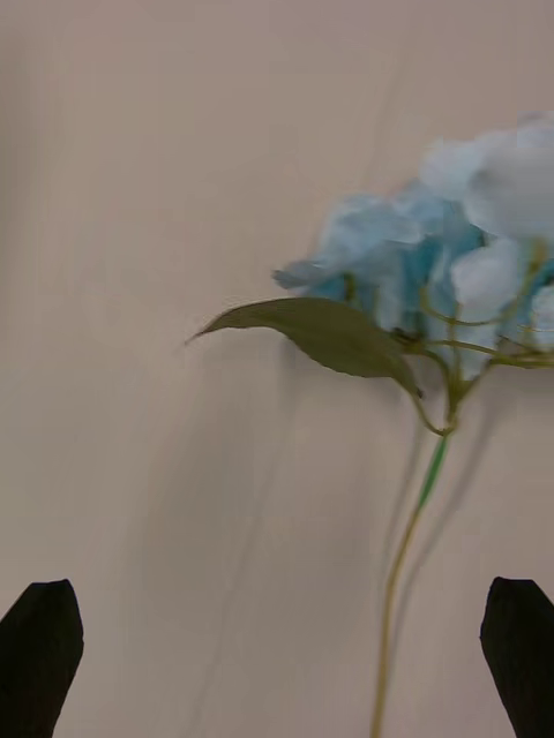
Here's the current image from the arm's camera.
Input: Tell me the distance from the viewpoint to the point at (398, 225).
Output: 0.158 metres
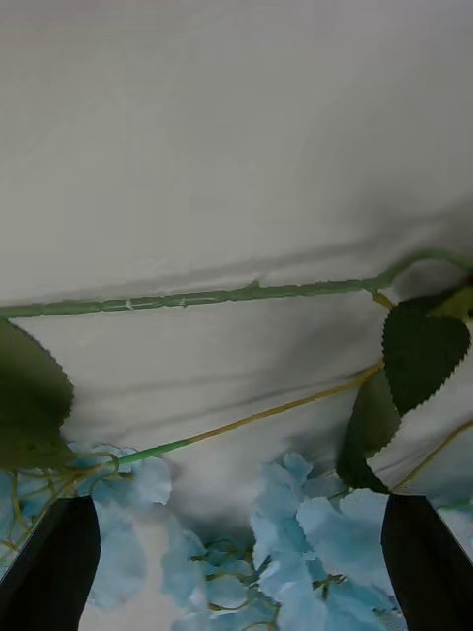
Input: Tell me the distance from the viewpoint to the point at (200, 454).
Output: 0.263 metres
